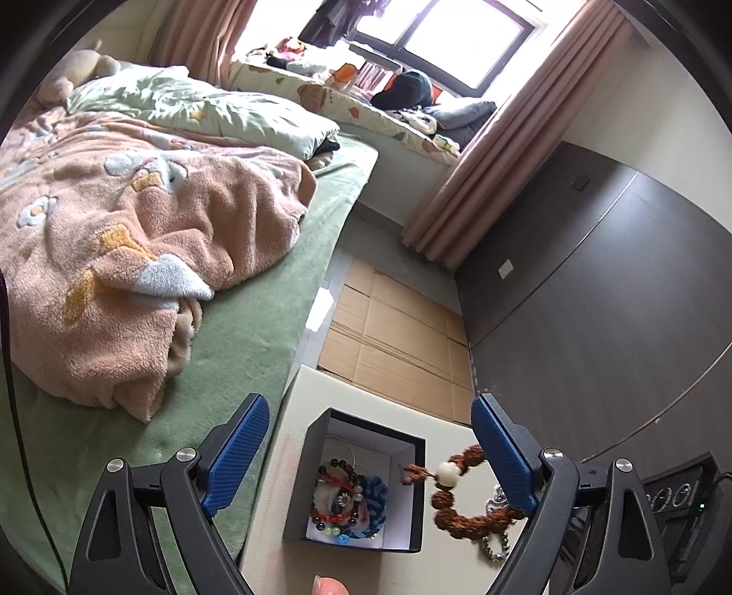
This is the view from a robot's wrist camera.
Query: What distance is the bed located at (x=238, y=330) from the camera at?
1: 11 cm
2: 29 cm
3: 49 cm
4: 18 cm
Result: 2: 29 cm
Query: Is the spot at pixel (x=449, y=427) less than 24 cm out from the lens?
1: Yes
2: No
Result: 2: No
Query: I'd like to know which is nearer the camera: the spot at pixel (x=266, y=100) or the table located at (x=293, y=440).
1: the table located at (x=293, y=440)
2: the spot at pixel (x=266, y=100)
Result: 1: the table located at (x=293, y=440)
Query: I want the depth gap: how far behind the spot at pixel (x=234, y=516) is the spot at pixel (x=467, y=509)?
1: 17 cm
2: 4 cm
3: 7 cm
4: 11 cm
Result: 4: 11 cm
